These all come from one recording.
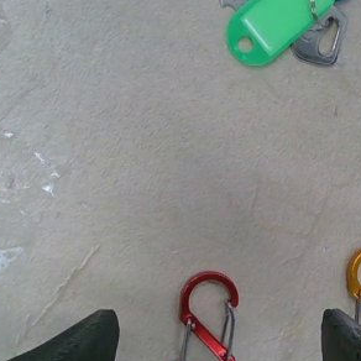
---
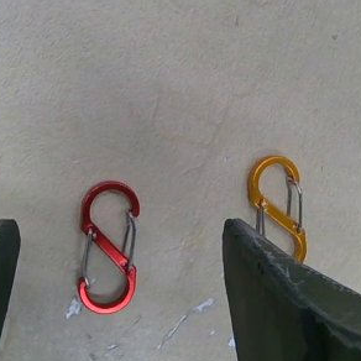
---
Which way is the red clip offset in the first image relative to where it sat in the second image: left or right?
right
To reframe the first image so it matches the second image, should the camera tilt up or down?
down
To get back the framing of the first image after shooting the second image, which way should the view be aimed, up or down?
up
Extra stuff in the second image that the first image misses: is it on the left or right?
right
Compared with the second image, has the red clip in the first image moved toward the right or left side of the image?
right
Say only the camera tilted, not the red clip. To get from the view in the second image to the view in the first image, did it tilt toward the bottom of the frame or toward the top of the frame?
toward the top of the frame
